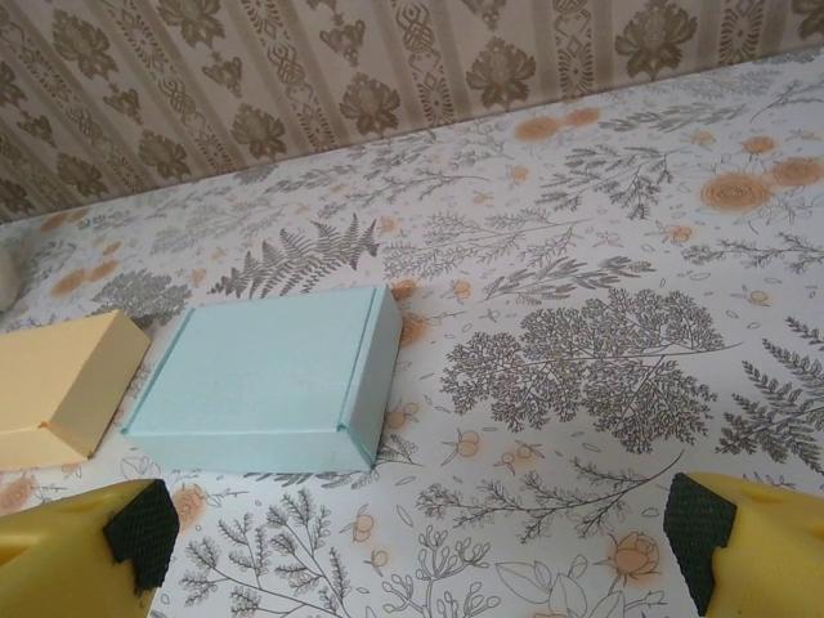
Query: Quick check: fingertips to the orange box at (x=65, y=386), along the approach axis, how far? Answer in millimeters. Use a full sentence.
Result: The forward distance from the fingertips along the gripper's pointing direction to the orange box at (x=65, y=386) is 218 mm.
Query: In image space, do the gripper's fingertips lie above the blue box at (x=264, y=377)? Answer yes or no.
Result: No.
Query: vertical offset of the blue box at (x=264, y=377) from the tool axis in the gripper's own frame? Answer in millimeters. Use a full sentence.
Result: For the arm to point straight at the blue box at (x=264, y=377), its up/down shift in the gripper's frame is 87 mm down.
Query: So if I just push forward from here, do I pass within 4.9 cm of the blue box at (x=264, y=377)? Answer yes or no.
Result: No.
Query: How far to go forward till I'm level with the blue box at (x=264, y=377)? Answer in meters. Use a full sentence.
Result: The blue box at (x=264, y=377) lies ahead of the gripper tips, along the gripper axis, by 0.177 m.
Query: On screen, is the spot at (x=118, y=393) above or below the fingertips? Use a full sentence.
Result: In the frame, the spot at (x=118, y=393) is above the fingertips.
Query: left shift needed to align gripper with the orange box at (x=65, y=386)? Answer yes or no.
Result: Yes.
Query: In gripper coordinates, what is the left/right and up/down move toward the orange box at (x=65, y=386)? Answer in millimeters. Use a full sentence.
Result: The alignment correction needed for the orange box at (x=65, y=386) in the tool frame is 239 mm left and 121 mm down.
